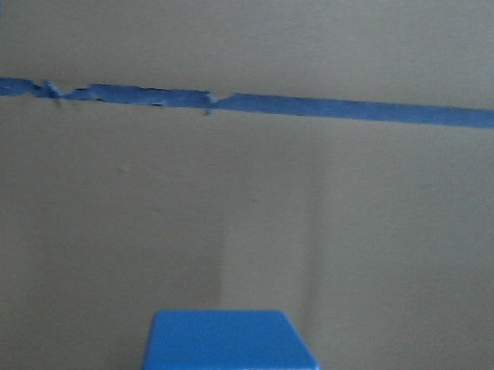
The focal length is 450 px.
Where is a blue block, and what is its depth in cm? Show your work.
Location: (189, 369)
Edge pixels: (146, 354), (310, 354)
Apparent size = 310 - 146 = 164 px
True size: about 5.3 cm
Depth = focal length * true size / apparent size = 450 * 5.3 / 164 = 14.5 cm
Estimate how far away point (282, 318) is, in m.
0.174
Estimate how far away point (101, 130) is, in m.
0.245
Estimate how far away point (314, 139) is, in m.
0.241
